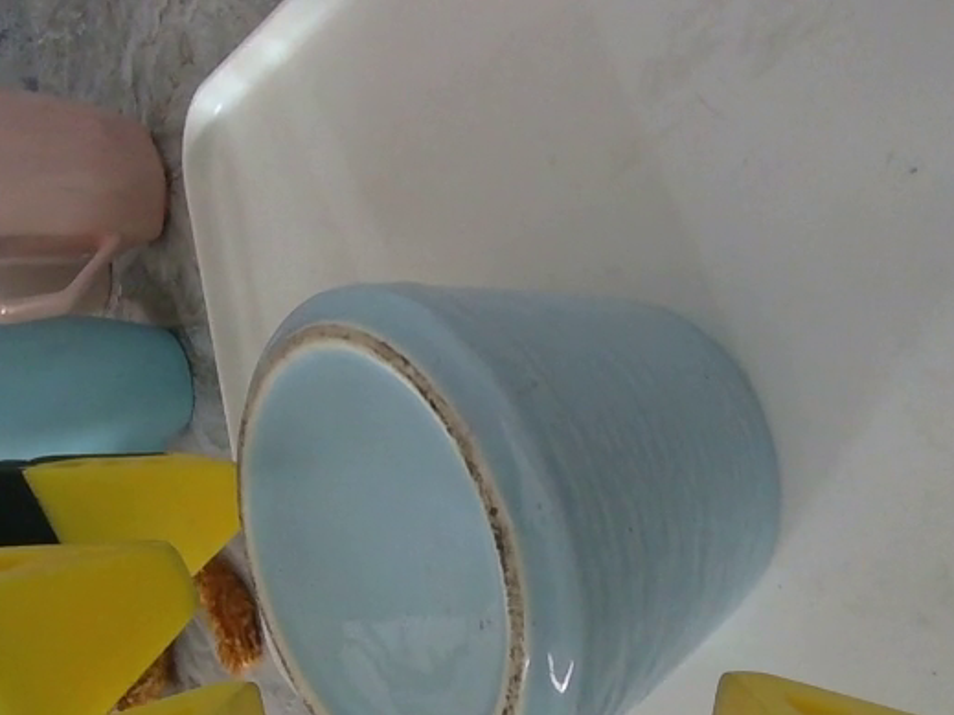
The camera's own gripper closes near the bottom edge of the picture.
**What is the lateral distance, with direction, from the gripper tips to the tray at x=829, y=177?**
Right 0.069 m

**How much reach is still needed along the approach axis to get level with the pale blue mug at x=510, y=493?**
0.020 m

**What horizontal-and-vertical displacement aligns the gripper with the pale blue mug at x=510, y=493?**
Right 0.003 m / up 0.021 m

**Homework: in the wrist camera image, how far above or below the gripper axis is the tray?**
Up 0.059 m

